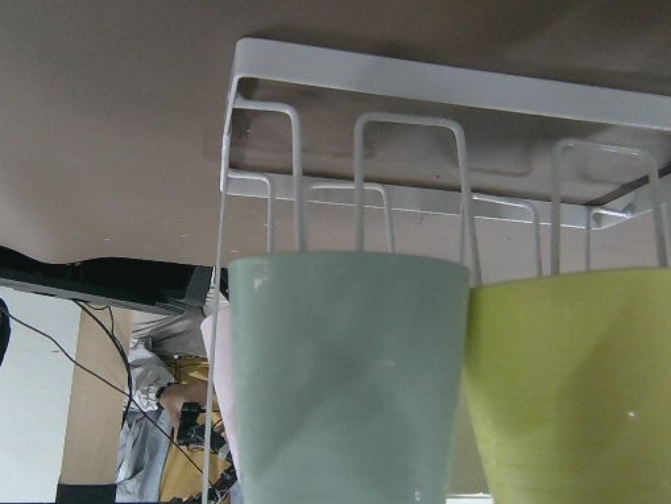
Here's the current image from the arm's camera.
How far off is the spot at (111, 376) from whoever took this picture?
I'd estimate 111.7 cm.
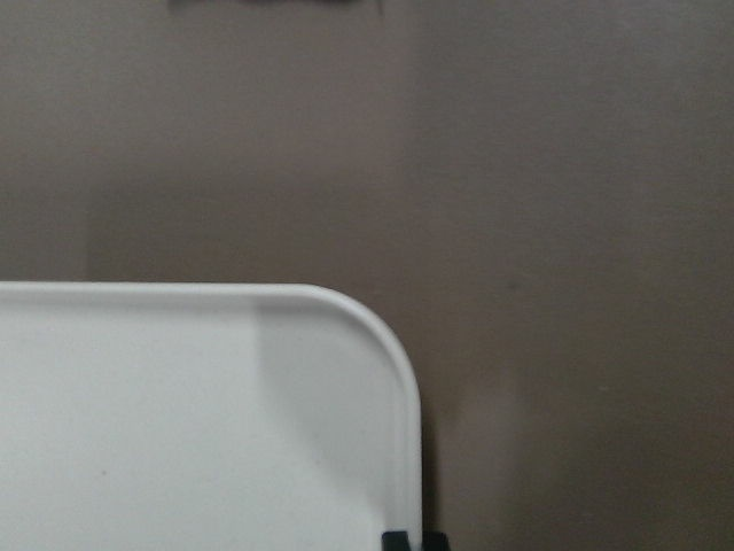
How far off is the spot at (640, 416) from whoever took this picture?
I'd estimate 18.3 cm.
